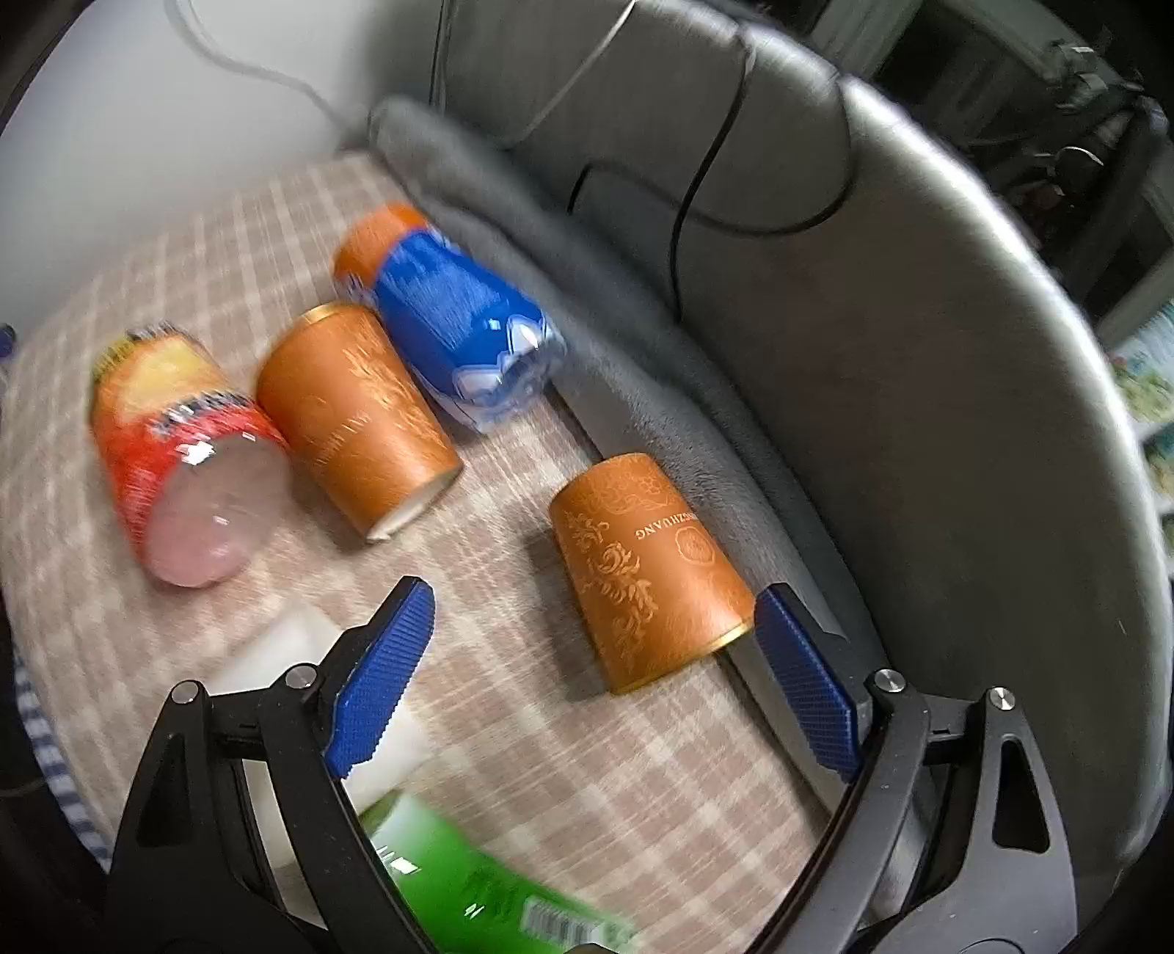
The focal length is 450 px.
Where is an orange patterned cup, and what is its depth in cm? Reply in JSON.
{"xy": [662, 597], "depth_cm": 15.3}
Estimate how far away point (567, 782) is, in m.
0.167
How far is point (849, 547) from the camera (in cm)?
19.5
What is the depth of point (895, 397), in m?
0.147
